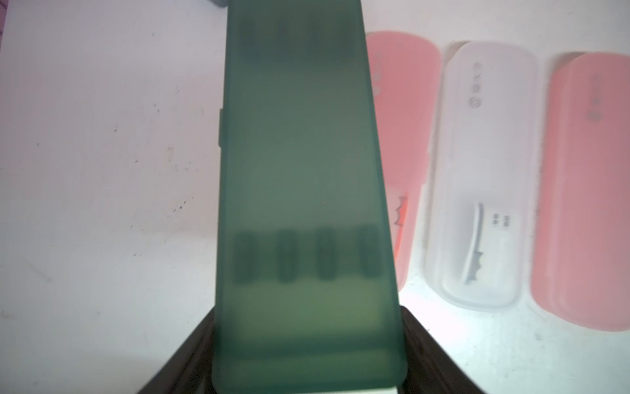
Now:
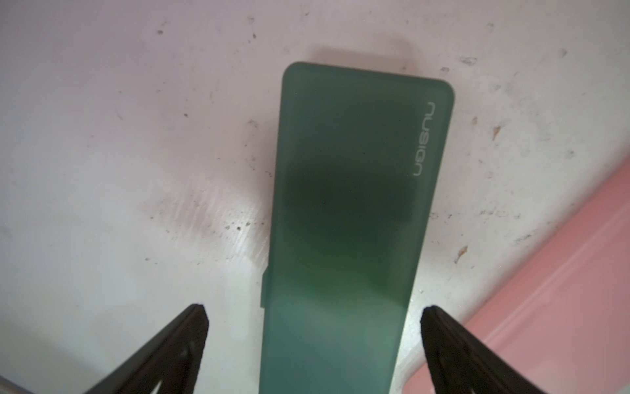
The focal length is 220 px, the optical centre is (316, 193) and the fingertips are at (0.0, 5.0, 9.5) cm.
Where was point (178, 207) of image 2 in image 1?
[148, 216]
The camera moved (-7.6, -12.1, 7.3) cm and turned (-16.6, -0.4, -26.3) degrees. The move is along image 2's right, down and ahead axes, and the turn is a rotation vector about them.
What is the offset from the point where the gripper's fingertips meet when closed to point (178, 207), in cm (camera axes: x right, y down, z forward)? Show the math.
In image 1: (148, 216)
Lens distortion: small
Corrected for the turn = (148, 216) rotated by (16.6, 0.4, 26.3) degrees = (162, 72)
Parallax in y = 72 − 207 = -135 px
Pixels from centre = 72 − 193 = -121 px
Depth = (focal length × move down − pixels from centre × move ahead) / parallax = (220 × (-12.1) − (-121) × 7.3) / (-135) = (-2662 − (-883.3)) / (-135) = -1778.7 / (-135) = 13.2 cm
Right of the camera = (x − centre x) × depth / focal length = (178 − 316) × 13.2 / 220 = -8.3 cm
Down from the camera = (y − centre y) × depth / focal length = (207 − 193) × 13.2 / 220 = 0.8 cm
Offset = (right, down, depth) − fingertips = (-8.3, 0.8, 13.2) − (0.0, 5.0, 9.5) = (-8.3, -4.2, 3.7) cm
Between the fingers? no
